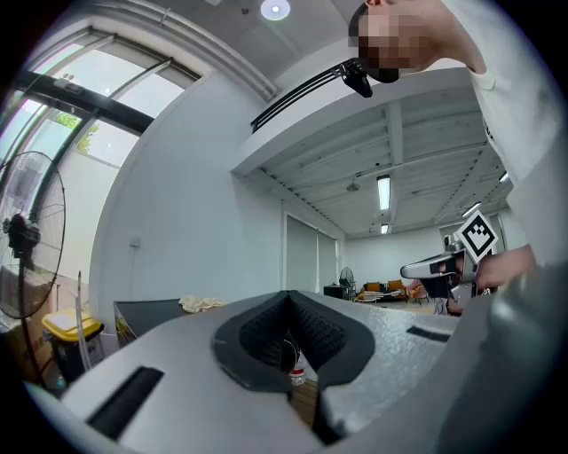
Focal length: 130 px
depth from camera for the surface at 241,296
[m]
1.547

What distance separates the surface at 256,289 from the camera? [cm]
174.3

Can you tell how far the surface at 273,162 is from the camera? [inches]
78.1

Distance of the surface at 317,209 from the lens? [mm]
3521

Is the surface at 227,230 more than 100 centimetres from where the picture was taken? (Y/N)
Y

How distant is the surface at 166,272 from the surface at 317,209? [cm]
333.6

